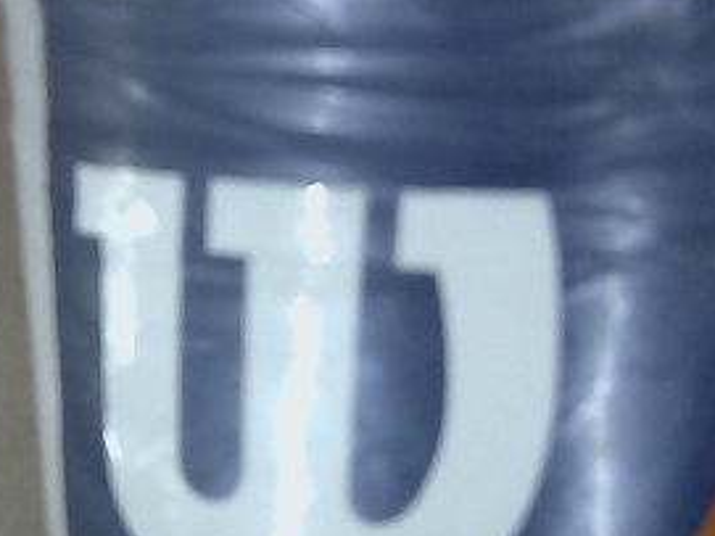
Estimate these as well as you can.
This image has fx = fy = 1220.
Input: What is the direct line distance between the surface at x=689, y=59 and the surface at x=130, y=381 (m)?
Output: 0.045 m
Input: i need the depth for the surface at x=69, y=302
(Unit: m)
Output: 0.093 m
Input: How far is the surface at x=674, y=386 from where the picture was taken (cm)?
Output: 8.8 cm
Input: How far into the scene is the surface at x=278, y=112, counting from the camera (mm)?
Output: 85 mm
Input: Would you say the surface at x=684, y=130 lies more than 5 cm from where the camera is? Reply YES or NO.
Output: YES
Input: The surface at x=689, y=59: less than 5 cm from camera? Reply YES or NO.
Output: NO
